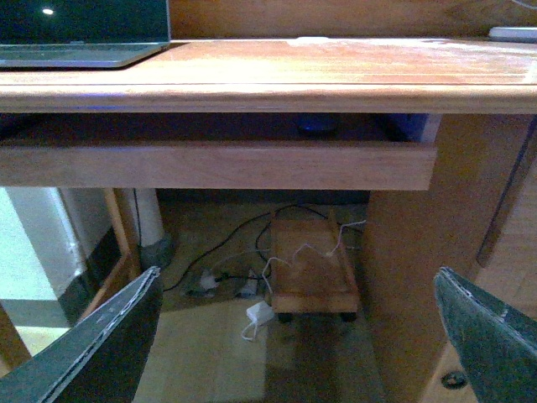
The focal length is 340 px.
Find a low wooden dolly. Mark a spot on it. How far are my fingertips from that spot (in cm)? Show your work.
Where the fingertips would meet: pixel (295, 280), depth ≈ 10.0 cm
Low wooden dolly: pixel (310, 260), depth ≈ 102.3 cm
Ahead = object depth − fingertip depth = 102.3 − 10.0 = 92.3 cm
Right of the fingertips ≈ 12.1 cm
Down from the fingertips ≈ 14.6 cm
Distance = √(ahead² + right² + down²) = √(92.3² + 12.1² + 14.6²) = 94.2 cm
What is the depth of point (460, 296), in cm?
8.9
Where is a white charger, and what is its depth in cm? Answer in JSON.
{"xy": [258, 314], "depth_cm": 96.3}
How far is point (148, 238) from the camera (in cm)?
103.3
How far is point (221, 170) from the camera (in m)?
0.349
